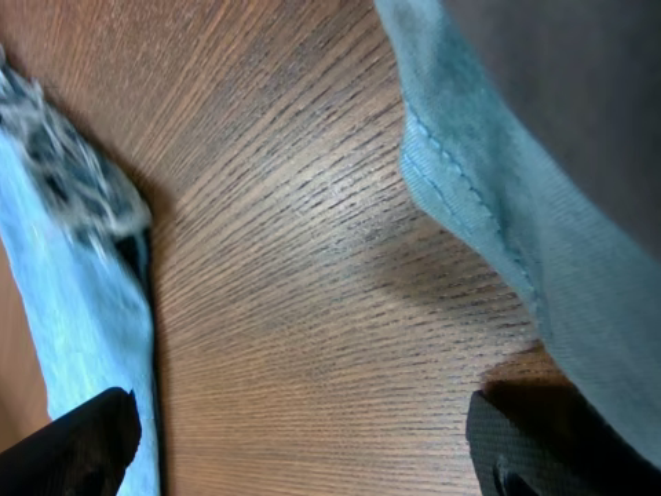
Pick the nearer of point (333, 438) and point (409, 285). point (409, 285)
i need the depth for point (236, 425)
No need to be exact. 18 cm
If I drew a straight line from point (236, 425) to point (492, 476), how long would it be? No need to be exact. 12 cm
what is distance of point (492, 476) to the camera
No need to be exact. 9 cm
